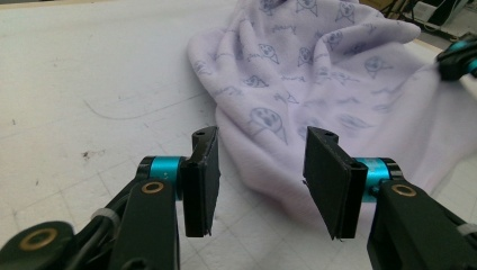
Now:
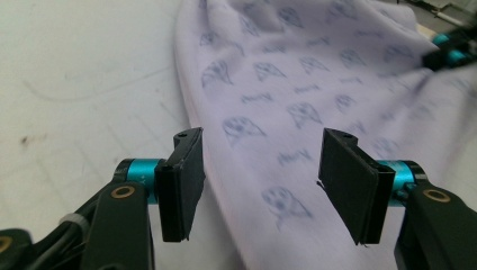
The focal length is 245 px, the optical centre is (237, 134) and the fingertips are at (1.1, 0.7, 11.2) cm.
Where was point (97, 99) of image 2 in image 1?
[147, 118]
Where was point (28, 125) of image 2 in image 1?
[89, 141]
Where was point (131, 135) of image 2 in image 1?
[180, 152]
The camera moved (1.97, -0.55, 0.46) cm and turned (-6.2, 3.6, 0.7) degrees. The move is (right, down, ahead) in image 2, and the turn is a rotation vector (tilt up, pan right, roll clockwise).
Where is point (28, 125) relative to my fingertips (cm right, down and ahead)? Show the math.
Same point in image 1: (89, 141)
Lens distortion: small
Corrected for the turn = (89, 141) rotated by (6.2, -3.6, -0.7) degrees = (67, 116)
Parallax in x = 67 - 28 = 39 px
Pixels from centre = 67 - 237 = -170 px
Depth = (focal length * move right - pixels from centre * move ahead) / parallax = (245 * 1.97 - (-170) * 0.46) / 39 = (482.65 - (-78.2)) / 39 = 560.85 / 39 = 14.4 cm
Right of the camera ~ -12.5 cm
Down from the camera ~ -0.5 cm
Offset = (right, down, depth) - fingertips = (-12.5, -0.5, 14.4) - (1.1, 0.7, 11.2) = (-13.6, -1.2, 3.2) cm
Between the fingers? no
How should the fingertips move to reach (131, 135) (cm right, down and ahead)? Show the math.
Same point in image 1: (180, 152)
Lens distortion: small
Corrected for the turn = (180, 152) rotated by (6.2, -3.6, -0.7) degrees = (164, 126)
Parallax in x = 164 - 131 = 33 px
Pixels from centre = 164 - 237 = -73 px
Depth = (focal length * move right - pixels from centre * move ahead) / parallax = (245 * 1.97 - (-73) * 0.46) / 33 = (482.65 - (-33.58)) / 33 = 516.23 / 33 = 15.6 cm
Right of the camera = (x - centre x) * depth / focal length = (131 - 237) * 15.6 / 245 = -6.7 cm
Down from the camera = (y - centre y) * depth / focal length = (135 - 134) * 15.6 / 245 = 0.1 cm
Offset = (right, down, depth) - fingertips = (-6.7, 0.1, 15.6) - (1.1, 0.7, 11.2) = (-7.8, -0.6, 4.4) cm
Between the fingers? no
